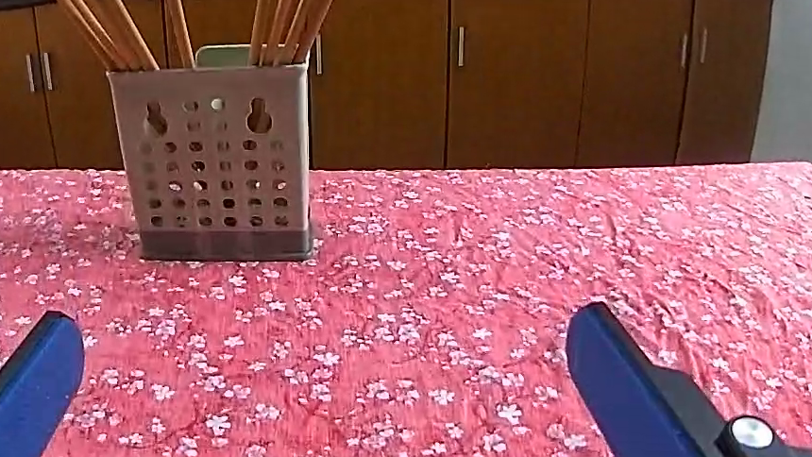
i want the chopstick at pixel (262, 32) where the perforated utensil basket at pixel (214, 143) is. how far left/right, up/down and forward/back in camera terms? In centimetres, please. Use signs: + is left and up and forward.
[+3.5, -6.7, +3.2]
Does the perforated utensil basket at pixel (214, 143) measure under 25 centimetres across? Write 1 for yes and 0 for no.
1
